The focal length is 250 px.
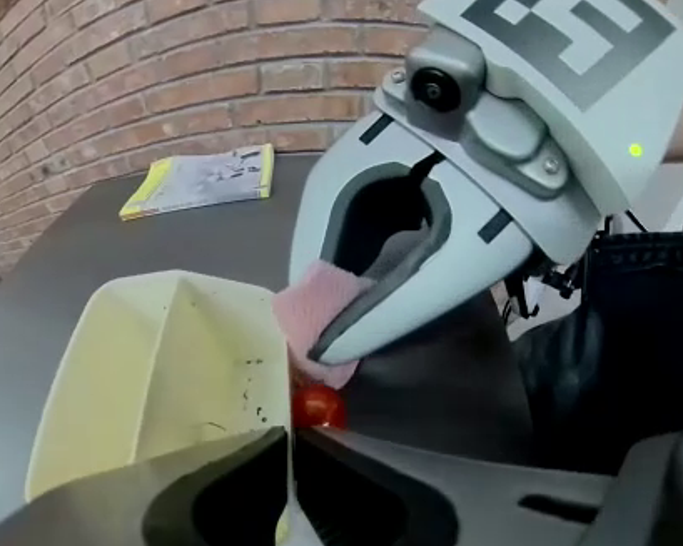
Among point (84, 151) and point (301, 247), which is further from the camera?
point (84, 151)

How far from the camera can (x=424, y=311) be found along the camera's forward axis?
97 millimetres

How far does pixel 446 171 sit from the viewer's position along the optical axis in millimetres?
97

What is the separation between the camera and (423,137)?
99 mm

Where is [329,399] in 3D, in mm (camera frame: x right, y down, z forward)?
(-4, 67, 123)

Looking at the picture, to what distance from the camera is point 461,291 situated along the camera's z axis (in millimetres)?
93

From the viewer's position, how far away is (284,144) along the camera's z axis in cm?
48.7

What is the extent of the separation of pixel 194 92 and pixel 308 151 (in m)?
0.257

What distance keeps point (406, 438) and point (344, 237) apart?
148 mm

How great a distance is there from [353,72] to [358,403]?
50.7 centimetres

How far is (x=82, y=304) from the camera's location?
0.689 feet

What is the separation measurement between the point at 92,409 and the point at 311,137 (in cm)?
53.4

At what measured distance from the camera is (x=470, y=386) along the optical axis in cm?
19.1

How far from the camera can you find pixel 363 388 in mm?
186

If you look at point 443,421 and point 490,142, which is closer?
point 490,142

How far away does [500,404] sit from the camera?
0.593 ft

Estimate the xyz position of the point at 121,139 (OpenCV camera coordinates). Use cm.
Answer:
(-48.6, -33.3, 41.8)

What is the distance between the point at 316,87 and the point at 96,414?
542 mm

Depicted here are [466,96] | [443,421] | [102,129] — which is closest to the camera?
[466,96]

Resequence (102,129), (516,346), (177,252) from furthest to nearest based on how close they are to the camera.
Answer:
(102,129), (177,252), (516,346)

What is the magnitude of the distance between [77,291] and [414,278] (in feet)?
1.297

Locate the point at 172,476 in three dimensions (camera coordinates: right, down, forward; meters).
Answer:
(-0.043, 0.055, 0.045)

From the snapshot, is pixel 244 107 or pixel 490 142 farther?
pixel 244 107
